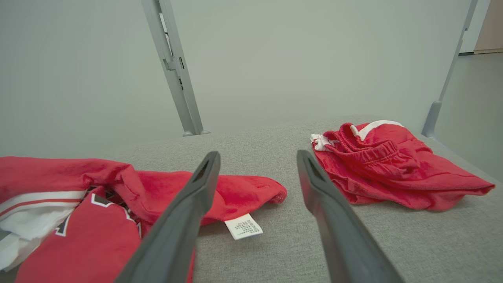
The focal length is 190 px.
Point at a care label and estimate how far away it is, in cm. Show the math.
Location: (243, 227)
Opposite edges: (230, 231), (256, 223)
Apparent size = sqrt((256 - 230)^2 + (231 - 223)^2) = 27 px
Actual size ≈ 2.6 cm
Distance from the camera = focal length * actual size / apparent size = 190 * 2.6 / 27 = 18.3 cm
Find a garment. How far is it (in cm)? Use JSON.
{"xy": [381, 165], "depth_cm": 20.9}
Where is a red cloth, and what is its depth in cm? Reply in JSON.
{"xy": [84, 252], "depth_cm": 15.8}
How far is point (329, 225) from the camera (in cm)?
6.9
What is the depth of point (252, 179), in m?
0.25
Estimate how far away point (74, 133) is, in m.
0.73
